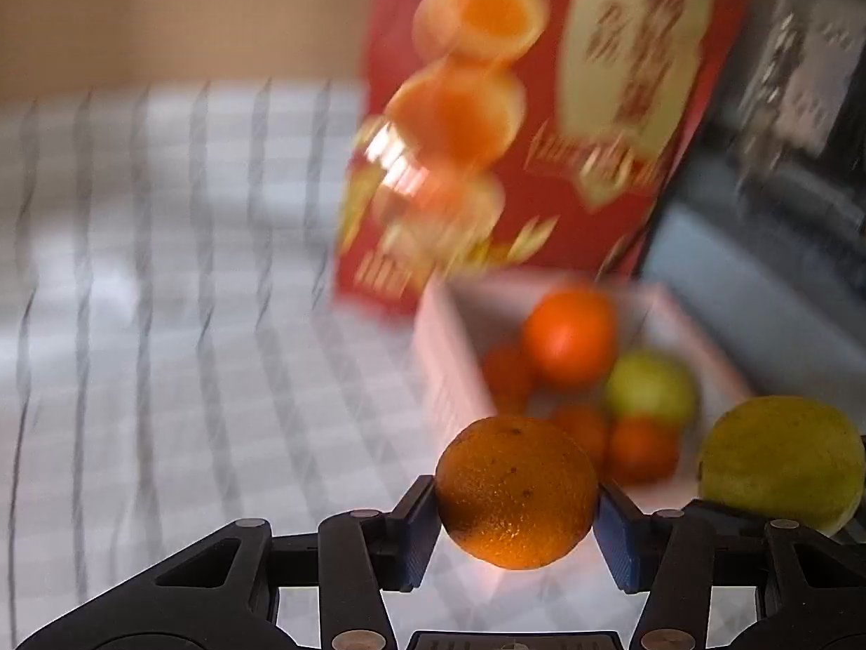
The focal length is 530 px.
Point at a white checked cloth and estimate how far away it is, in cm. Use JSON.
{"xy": [158, 370], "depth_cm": 29.3}
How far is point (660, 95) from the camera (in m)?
0.337
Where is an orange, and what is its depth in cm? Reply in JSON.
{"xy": [512, 481], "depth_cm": 12.8}
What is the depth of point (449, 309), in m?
0.315
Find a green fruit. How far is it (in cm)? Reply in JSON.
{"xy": [649, 383], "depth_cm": 34.0}
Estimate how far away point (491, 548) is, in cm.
12.9
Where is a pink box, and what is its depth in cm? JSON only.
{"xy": [450, 364], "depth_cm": 30.3}
